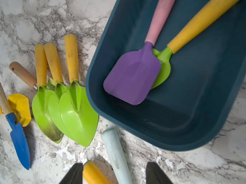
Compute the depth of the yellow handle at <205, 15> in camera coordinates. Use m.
0.184 meters
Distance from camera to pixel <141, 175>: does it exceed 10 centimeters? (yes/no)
yes
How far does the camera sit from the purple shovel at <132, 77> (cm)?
20.6 centimeters
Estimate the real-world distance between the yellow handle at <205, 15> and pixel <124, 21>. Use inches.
4.3 inches
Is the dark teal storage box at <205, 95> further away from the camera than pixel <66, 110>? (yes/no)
no
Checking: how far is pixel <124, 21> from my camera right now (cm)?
21.1 centimeters
